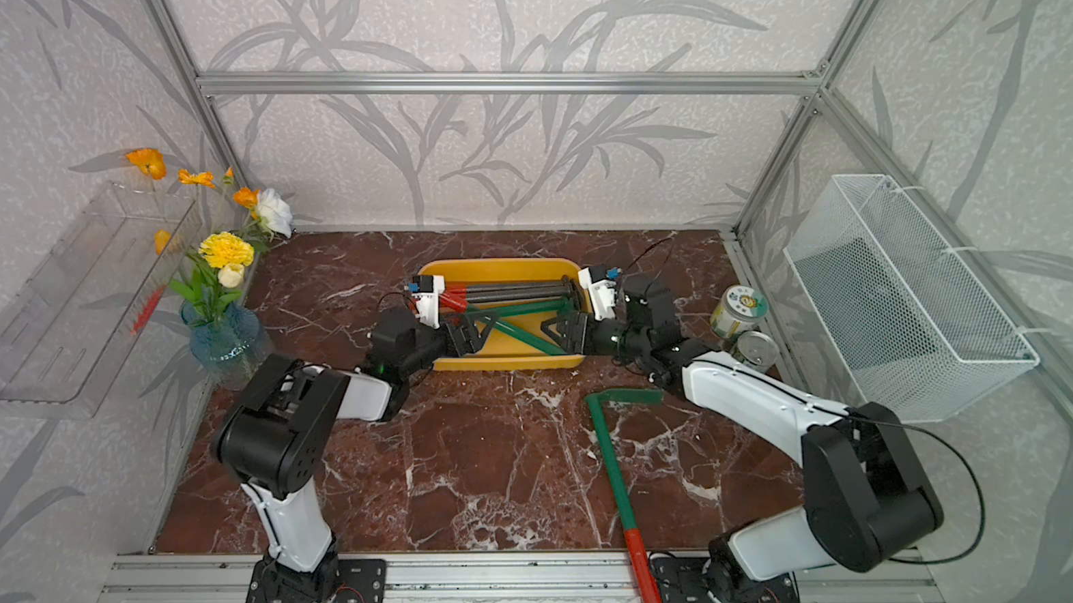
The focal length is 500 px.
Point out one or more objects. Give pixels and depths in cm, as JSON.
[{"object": "aluminium frame profile", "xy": [211, 84], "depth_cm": 95.0}, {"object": "artificial flower bouquet", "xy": [228, 248], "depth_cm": 77.2}, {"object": "blue glass flower vase", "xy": [223, 340], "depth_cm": 89.1}, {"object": "white wire mesh basket", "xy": [936, 356], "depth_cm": 60.8}]
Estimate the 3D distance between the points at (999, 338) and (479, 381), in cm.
75.0
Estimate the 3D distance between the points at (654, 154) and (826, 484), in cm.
81.7
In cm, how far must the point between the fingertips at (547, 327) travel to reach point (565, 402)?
17.8
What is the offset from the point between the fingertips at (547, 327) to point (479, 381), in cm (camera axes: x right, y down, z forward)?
-11.8, 11.8, 11.1
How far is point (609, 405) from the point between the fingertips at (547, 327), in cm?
21.1
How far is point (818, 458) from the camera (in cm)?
44.7
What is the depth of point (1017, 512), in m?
0.641
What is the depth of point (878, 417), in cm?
46.5
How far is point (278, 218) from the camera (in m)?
0.881
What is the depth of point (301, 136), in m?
1.076
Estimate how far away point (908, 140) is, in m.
0.804
